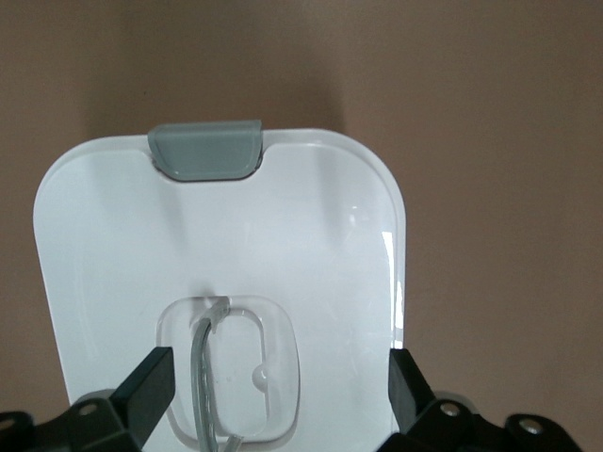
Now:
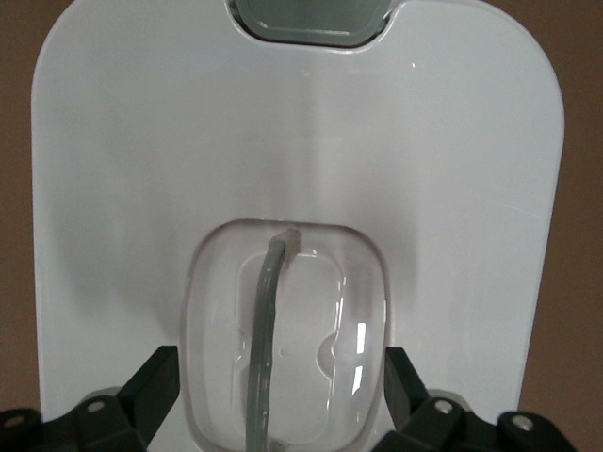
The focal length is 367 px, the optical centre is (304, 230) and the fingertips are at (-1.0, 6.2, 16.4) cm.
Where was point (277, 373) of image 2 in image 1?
[226, 393]
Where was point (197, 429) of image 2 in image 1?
[180, 431]
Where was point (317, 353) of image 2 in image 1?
[252, 378]
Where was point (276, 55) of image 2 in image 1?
[189, 190]
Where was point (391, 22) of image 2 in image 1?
[263, 160]
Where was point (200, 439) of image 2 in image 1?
[182, 437]
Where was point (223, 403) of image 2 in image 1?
[193, 413]
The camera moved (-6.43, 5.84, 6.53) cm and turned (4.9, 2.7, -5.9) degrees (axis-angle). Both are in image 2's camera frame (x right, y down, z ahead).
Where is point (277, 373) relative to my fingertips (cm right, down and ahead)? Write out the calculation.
In image 1: (226, 393)
Lens distortion: small
Corrected for the turn = (226, 393) rotated by (-4.9, -2.7, 5.9) degrees = (185, 424)
Disparity in x = 185 − 277 = -92 px
Pixels from centre = 185 − 304 = -119 px
Depth = (focal length × move right − pixels from centre × move ahead) ÷ disparity = (367 × (-6.43) − (-119) × 6.53) ÷ (-92) = (-2359.81 − (-777.07)) ÷ (-92) = -1582.74 ÷ (-92) = 17.2 cm
Right of the camera = (x − centre x) × depth ÷ focal length = (277 − 304) × 17.2 ÷ 367 = -1.3 cm
Down from the camera = (y − centre y) × depth ÷ focal length = (373 − 230) × 17.2 ÷ 367 = 6.7 cm
From the fingertips = (right, down, depth) − fingertips = (-1.3, 6.7, 17.2) − (-1.0, 6.2, 16.4) = (-0.3, 0.5, 0.8) cm
Between the fingers? maybe
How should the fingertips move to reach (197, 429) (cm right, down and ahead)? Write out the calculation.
In image 1: (180, 431)
Lens distortion: small
Corrected for the turn = (180, 431) rotated by (-4.9, -2.7, 5.9) degrees = (130, 462)
Disparity in x = 130 − 197 = -67 px
Pixels from centre = 130 − 304 = -174 px
Depth = (focal length × move right − pixels from centre × move ahead) ÷ disparity = (367 × (-6.43) − (-174) × 6.53) ÷ (-67) = (-2359.81 − (-1136.22)) ÷ (-67) = -1223.59 ÷ (-67) = 18.3 cm
Right of the camera ≈ -5.4 cm
Down from the camera ≈ 10.1 cm
From the fingertips = (right, down, depth) − fingertips = (-5.4, 10.1, 18.3) − (-1.0, 6.2, 16.4) = (-4.4, 3.9, 1.9) cm
Between the fingers? no
